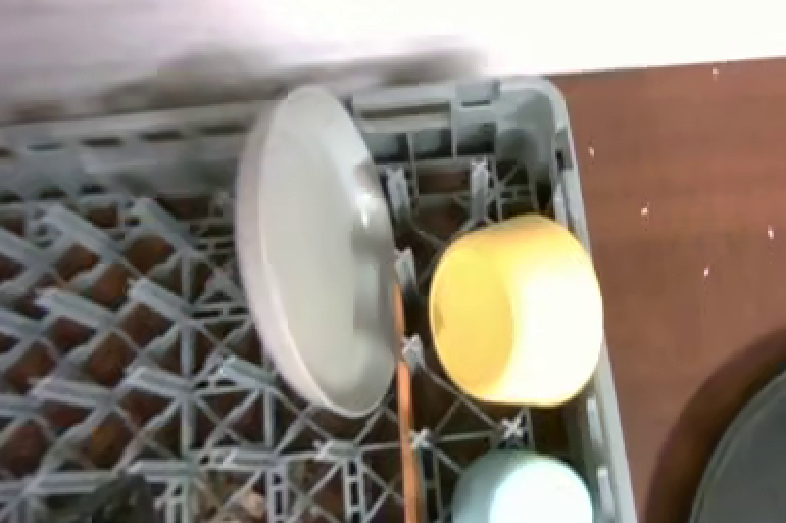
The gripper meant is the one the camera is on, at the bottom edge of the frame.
### Robot self-check: advance 20 centimetres in gripper direction; still short of the plate @ (317, 254)?
yes

### What side-to-side motion aligns the claw with the plate @ (317, 254)?
10.1 centimetres left

